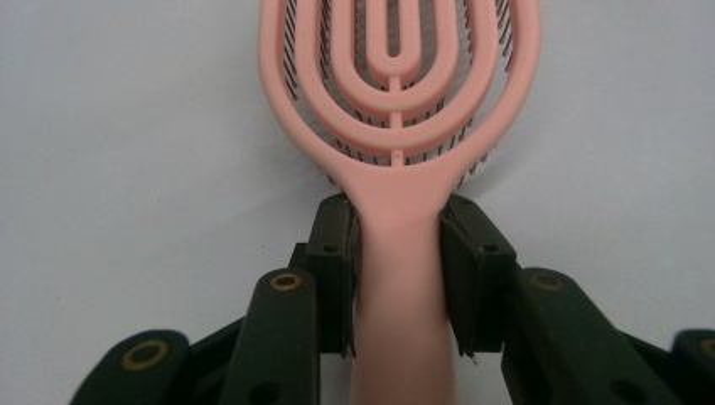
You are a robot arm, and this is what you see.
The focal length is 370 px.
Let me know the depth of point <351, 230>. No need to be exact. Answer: 3 inches.
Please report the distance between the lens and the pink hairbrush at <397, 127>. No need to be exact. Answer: 3 inches.
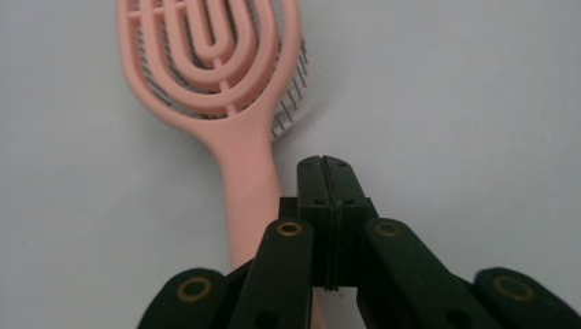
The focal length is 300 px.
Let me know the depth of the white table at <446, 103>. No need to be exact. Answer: 5 inches.
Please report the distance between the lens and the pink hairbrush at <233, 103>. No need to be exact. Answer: 4 inches.
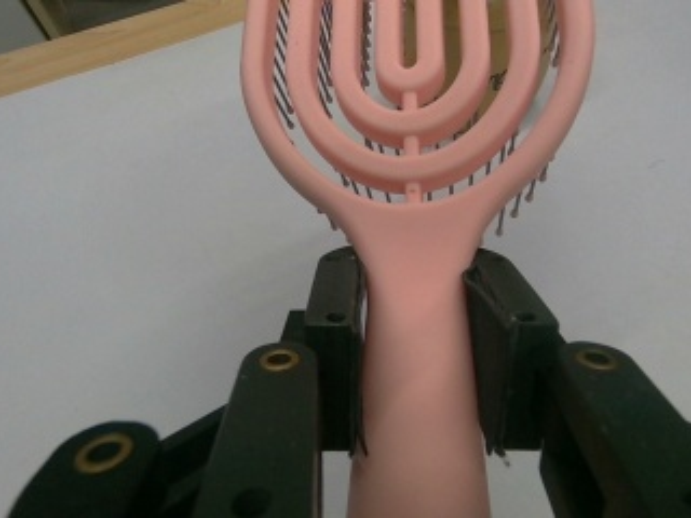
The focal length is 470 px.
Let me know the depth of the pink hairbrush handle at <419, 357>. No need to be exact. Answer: 3 inches.
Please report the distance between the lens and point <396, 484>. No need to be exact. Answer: 3 inches.
